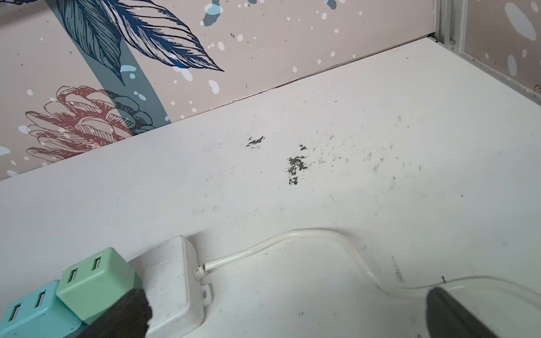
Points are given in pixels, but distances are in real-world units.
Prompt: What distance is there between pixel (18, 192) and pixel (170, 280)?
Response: 46.6 cm

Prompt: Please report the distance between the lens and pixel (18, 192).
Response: 54.0 cm

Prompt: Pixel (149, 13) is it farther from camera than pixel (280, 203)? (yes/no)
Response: Yes

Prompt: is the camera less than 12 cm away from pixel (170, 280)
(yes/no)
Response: No

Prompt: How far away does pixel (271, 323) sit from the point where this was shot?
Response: 23.6 cm

